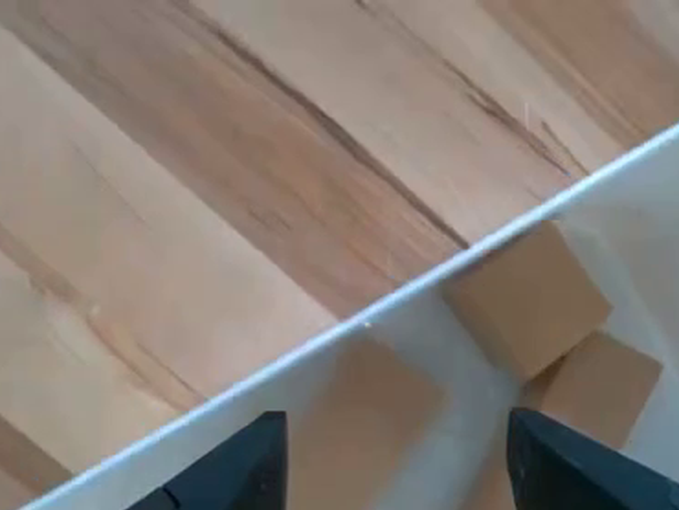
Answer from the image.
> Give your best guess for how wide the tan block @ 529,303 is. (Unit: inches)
Approximately 1.4 in.
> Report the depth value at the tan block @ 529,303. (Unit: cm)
Somewhere near 16.7 cm.
